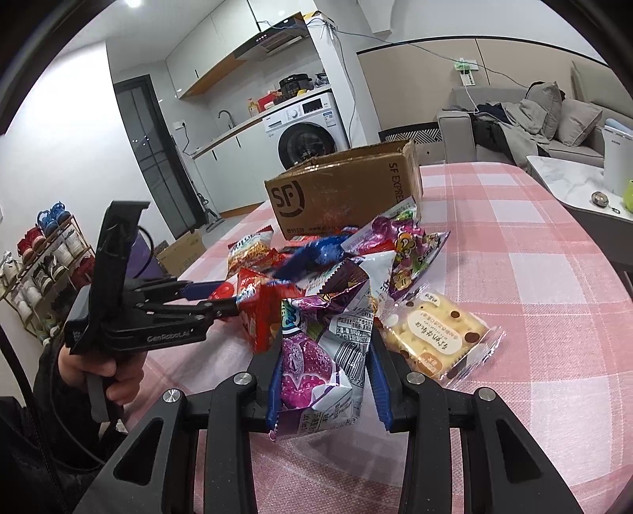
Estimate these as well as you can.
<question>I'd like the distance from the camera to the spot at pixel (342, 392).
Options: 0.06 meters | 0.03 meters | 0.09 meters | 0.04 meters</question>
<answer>0.09 meters</answer>
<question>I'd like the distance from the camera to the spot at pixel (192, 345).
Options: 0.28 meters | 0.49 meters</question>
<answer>0.28 meters</answer>
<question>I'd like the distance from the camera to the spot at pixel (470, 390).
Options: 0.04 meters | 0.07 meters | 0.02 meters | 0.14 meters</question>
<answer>0.14 meters</answer>
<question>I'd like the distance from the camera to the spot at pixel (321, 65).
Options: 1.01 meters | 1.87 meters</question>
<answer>1.87 meters</answer>
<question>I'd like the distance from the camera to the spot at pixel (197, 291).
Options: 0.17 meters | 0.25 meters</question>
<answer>0.25 meters</answer>
